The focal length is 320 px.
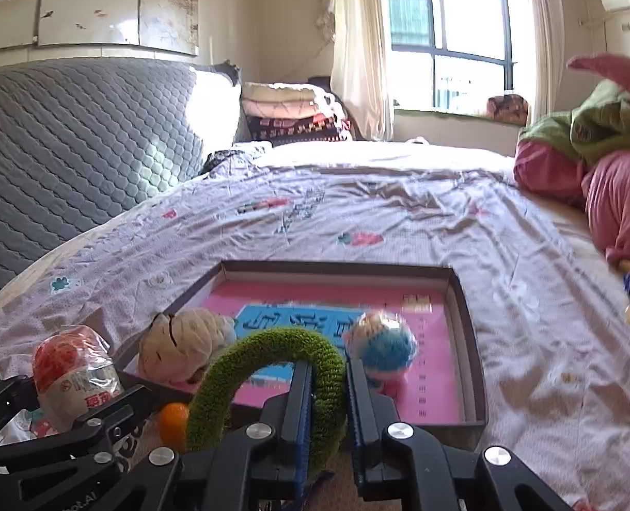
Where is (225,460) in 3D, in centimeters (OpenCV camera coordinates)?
(-2.1, 4.6, 5.9)

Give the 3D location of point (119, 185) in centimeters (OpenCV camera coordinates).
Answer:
(-62.1, -23.6, 85.8)

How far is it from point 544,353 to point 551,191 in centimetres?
69.6

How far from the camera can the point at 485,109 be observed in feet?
7.642

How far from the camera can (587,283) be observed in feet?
1.069

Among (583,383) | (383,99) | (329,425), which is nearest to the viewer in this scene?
(329,425)

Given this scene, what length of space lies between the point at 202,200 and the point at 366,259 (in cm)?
49.6

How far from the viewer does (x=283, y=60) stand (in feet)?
7.946

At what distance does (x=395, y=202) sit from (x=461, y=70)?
3.223 m

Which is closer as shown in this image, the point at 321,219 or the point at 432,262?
the point at 432,262

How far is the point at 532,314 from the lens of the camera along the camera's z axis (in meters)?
0.295

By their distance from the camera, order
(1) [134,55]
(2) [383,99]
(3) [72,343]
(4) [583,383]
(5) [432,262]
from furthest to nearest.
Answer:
1. (2) [383,99]
2. (1) [134,55]
3. (5) [432,262]
4. (4) [583,383]
5. (3) [72,343]

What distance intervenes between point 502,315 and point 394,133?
262.9cm

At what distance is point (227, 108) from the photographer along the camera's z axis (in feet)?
5.213

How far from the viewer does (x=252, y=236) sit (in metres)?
0.548

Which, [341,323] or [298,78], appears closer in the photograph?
[341,323]

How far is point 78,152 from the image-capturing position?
27.00 inches

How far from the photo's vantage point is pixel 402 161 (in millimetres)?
1066

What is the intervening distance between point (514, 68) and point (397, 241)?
140.65 inches

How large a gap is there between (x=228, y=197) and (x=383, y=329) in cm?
63.6

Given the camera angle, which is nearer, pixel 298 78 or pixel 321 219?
pixel 321 219

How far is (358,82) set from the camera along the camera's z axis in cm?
231.8

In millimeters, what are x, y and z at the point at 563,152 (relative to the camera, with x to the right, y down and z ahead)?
(700, -321, 668)
